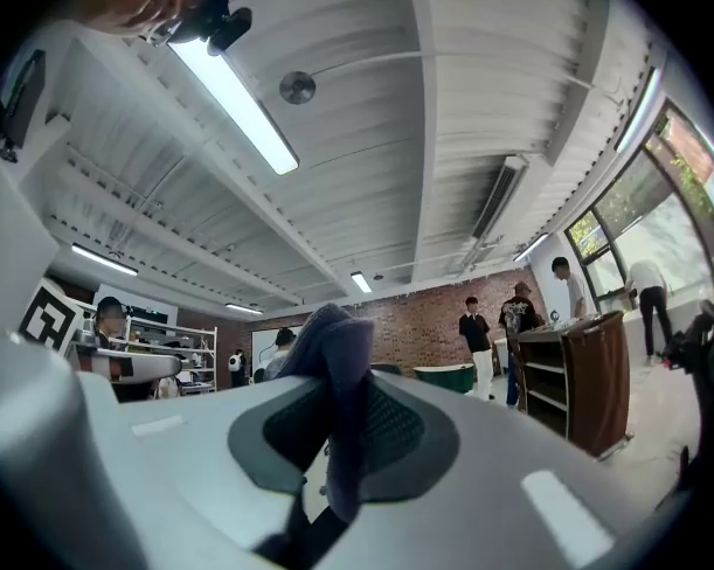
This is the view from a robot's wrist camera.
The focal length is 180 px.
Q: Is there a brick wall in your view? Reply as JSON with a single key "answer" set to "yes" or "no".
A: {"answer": "yes"}
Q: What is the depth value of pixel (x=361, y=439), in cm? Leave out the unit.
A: 9.1
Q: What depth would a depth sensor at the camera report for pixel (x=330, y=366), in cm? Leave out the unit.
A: 9.1
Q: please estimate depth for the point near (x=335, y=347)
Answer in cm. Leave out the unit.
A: 9.0
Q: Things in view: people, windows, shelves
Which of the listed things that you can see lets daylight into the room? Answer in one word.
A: Windows
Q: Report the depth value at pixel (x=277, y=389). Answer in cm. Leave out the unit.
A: 7.0
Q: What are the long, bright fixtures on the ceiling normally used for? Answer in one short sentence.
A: They are used to light up the room.
